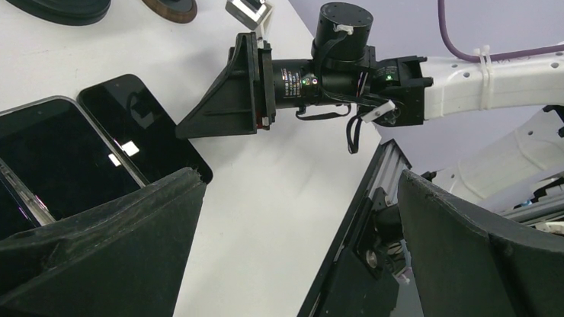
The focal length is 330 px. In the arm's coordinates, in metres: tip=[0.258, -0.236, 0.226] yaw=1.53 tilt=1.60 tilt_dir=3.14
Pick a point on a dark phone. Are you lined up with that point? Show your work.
Dark phone: pixel (4, 218)
Going straight down, the gripper lands at: (112, 280)
Error right in the picture ~ -0.084 m
Error up in the picture ~ 0.021 m
Picture right, in the arm's axes = (cos(yaw), sin(yaw)) = (cos(1.53), sin(1.53)) = (0.041, 0.999)
Picture up, in the arm's axes = (-sin(yaw), cos(yaw)) = (-0.999, 0.041)
Move = error right * picture right + error up * picture up = -0.084 * (0.041, 0.999) + 0.021 * (-0.999, 0.041) = (-0.024, -0.083) m
Goal = tip + move = (0.258, -0.236) + (-0.024, -0.083) = (0.234, -0.319) m
Length of the move = sqrt((-0.024)**2 + (-0.083)**2) = 0.086 m
Lined up (within 0.02 m)? 0.086 >= 0.02, so no
